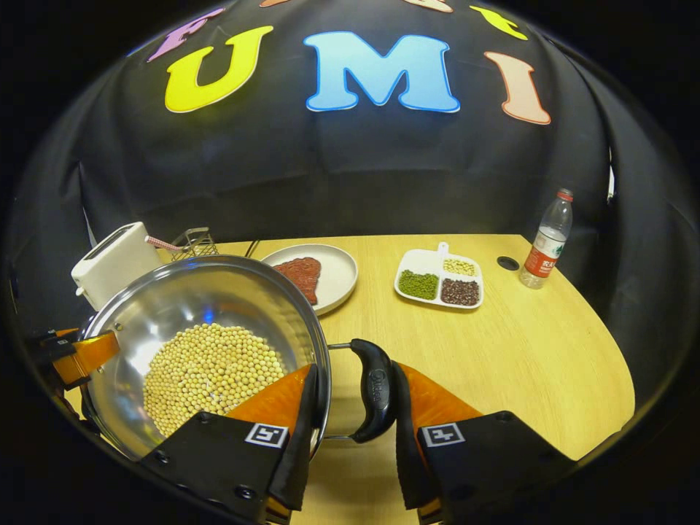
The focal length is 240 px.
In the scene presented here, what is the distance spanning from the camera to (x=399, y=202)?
553mm

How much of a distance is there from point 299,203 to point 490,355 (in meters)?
0.541

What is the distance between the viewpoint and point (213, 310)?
22.4 centimetres

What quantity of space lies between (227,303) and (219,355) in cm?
6.4

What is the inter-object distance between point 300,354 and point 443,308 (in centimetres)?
26.8

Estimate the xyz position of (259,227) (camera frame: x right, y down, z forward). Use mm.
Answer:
(-246, -111, 600)

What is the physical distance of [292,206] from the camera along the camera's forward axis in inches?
22.27

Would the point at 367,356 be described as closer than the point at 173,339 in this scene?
Yes

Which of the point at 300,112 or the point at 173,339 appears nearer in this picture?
the point at 173,339

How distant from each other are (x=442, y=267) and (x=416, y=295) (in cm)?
10.3

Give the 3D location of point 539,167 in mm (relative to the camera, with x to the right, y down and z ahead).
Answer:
(535, -314, 448)

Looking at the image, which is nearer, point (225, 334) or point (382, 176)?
point (225, 334)

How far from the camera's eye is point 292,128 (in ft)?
1.462

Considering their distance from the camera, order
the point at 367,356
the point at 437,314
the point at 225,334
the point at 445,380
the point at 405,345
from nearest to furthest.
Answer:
the point at 367,356, the point at 225,334, the point at 445,380, the point at 405,345, the point at 437,314

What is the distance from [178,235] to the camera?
0.584 metres

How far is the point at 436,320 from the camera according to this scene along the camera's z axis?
13.23 inches

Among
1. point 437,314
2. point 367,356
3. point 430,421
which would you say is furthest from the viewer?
point 437,314

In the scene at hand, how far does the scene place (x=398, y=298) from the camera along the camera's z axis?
0.389 metres

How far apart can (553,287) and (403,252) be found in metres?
0.363

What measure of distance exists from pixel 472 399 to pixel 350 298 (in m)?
0.266

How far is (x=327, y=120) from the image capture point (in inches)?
17.19

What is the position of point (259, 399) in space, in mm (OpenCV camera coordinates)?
(-44, 75, 89)

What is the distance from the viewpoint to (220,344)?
0.651ft
